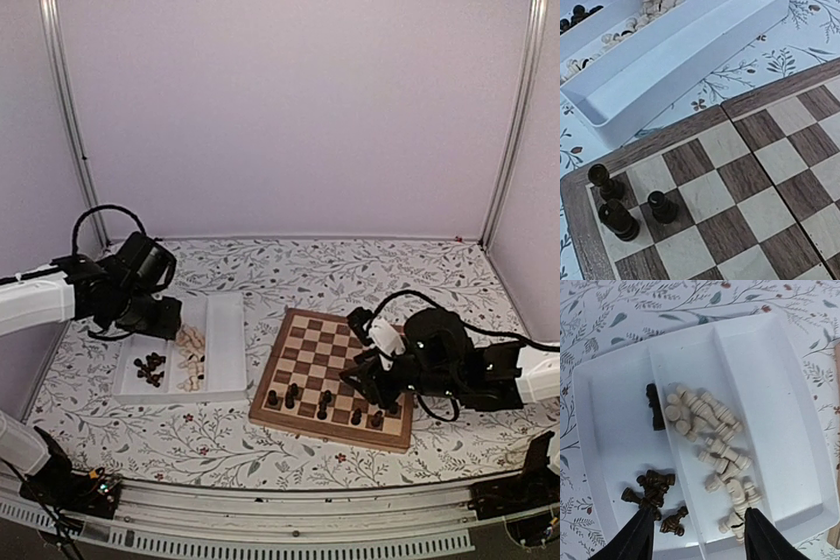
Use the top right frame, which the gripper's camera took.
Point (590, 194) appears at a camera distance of 23.1 centimeters.
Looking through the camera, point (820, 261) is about 18.2 centimeters away.
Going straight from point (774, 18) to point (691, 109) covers 15.0 centimeters.
